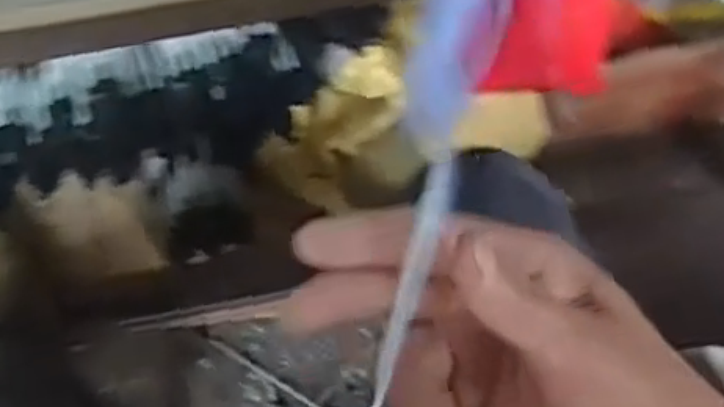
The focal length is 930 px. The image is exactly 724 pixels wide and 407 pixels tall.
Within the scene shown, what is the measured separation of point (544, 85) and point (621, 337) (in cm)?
64.6

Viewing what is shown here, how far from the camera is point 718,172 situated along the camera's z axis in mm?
1218

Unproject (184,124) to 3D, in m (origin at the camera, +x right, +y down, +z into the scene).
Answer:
(-0.194, -0.086, 0.991)

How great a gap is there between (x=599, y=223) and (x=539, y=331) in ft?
3.479

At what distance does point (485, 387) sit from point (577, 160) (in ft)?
3.246

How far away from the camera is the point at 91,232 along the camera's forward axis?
3.492ft

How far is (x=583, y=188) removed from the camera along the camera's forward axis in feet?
4.240

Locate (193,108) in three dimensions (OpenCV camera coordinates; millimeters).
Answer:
(-183, -102, 983)

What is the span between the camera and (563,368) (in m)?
0.290

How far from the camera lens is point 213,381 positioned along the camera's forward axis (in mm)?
1126

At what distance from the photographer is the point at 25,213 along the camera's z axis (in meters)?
1.033

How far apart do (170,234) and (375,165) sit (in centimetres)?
24.8

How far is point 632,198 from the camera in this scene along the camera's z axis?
128.0 cm

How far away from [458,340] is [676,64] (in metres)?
0.935

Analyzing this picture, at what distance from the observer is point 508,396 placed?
33.0 cm

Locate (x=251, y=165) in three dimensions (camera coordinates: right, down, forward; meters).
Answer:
(-0.126, -0.044, 1.040)

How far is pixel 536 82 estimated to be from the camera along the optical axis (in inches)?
35.92
